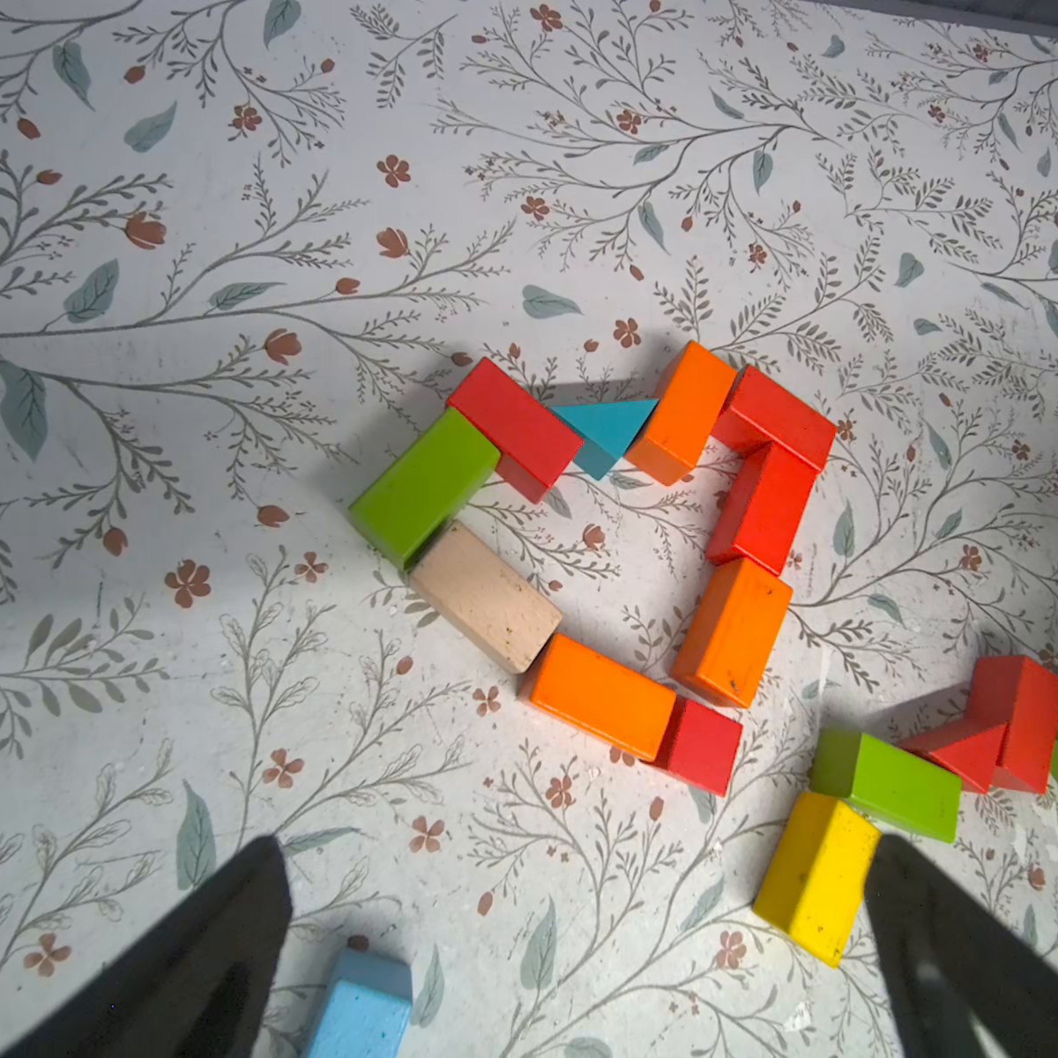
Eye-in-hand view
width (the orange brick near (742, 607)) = 0.037m
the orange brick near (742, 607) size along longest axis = 0.063m
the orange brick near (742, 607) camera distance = 0.274m
